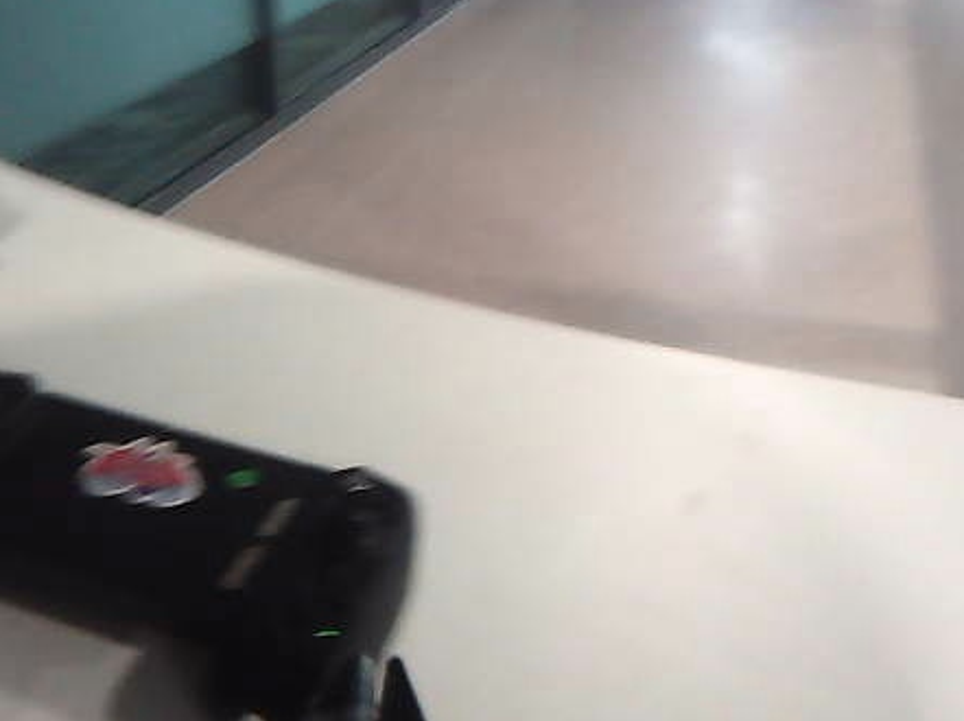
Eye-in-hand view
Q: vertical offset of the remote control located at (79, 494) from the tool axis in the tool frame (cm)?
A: Down by 18 cm.
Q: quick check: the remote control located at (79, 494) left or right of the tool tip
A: Left.
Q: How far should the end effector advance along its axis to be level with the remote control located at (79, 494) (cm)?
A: Approx. 21 cm.
